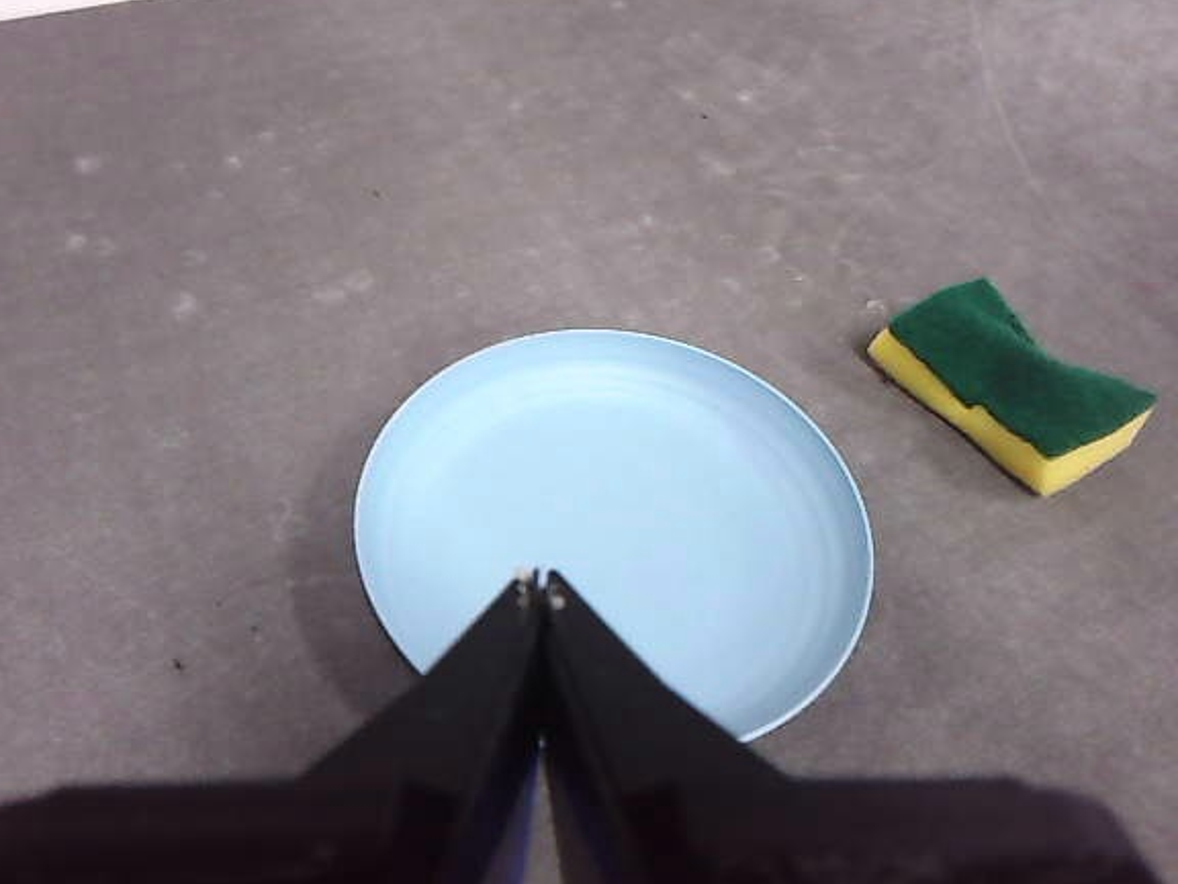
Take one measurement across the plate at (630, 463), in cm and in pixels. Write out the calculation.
Actual span ≈ 20.3 cm
Edges: (364, 466), (870, 574)
Span in pixels = √((870 - 364)² + (574 - 466)²) = 517 px
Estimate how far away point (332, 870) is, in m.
0.05
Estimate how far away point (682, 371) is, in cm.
43.0
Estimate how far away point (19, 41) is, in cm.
62.8
